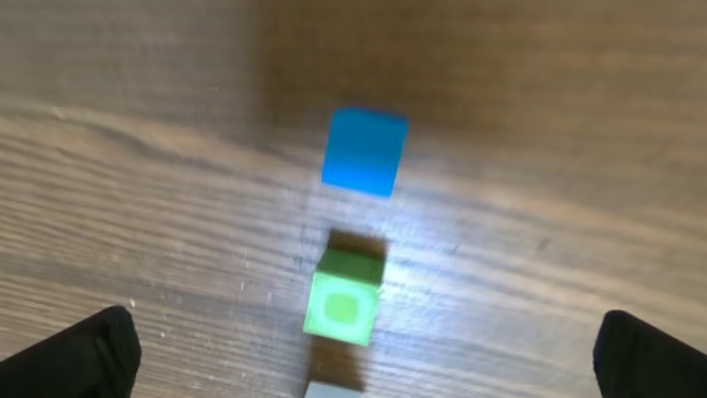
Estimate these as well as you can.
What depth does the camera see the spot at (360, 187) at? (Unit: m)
0.169 m.
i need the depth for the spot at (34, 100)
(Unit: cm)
20.5 cm.
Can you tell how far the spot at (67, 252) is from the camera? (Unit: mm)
218 mm.
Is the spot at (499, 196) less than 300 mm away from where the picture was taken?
Yes.
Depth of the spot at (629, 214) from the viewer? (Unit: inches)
7.4 in.
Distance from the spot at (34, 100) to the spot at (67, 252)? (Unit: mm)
68 mm.
